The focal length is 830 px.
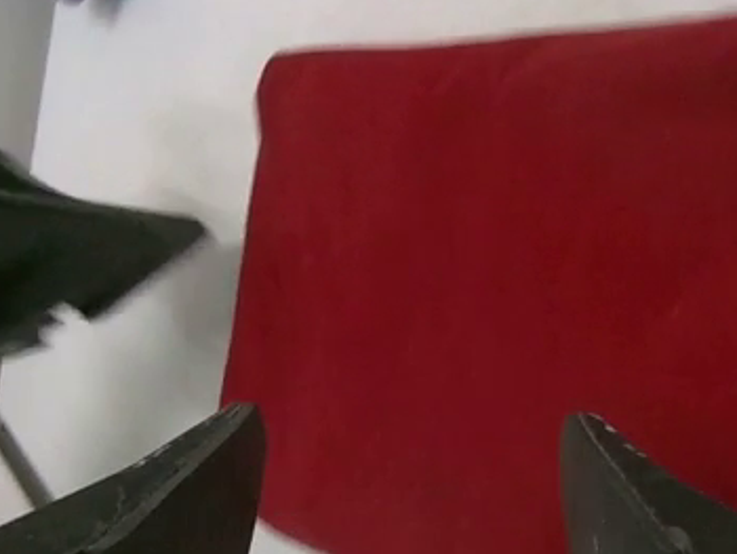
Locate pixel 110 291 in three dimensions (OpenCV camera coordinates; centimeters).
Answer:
(-12.8, 0.8, 42.4)

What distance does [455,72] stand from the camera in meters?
0.294

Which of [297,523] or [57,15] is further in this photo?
[57,15]

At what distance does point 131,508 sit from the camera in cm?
9.8

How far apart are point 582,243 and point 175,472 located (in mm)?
161

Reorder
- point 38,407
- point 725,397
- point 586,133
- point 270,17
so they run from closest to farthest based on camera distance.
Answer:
point 725,397 < point 586,133 < point 270,17 < point 38,407

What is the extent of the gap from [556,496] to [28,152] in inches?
25.27

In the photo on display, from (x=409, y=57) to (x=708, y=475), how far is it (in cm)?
18.8

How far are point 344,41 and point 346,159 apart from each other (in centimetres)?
7.6

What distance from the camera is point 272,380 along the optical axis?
375 mm

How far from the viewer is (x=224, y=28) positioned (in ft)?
1.578

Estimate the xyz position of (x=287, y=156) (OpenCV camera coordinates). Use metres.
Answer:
(-0.035, -0.052, 0.371)

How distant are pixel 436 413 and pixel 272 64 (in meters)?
0.187

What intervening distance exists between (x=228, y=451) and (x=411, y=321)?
0.172 metres

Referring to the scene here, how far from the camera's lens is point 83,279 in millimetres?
358

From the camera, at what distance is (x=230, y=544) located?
13.9 cm

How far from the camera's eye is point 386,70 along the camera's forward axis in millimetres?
324

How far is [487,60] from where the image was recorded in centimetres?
28.3

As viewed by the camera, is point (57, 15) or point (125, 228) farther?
point (57, 15)

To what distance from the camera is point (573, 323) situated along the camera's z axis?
244mm

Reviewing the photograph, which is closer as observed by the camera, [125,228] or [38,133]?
[125,228]

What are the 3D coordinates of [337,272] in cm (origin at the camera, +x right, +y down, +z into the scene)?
(-1.2, -0.1, 34.0)

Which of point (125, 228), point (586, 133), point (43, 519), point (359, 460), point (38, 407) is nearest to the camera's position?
point (43, 519)
